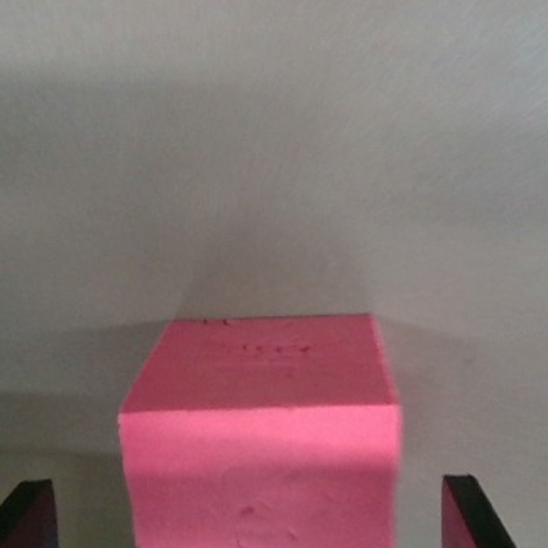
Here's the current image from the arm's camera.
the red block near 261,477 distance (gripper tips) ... 2.9 centimetres.
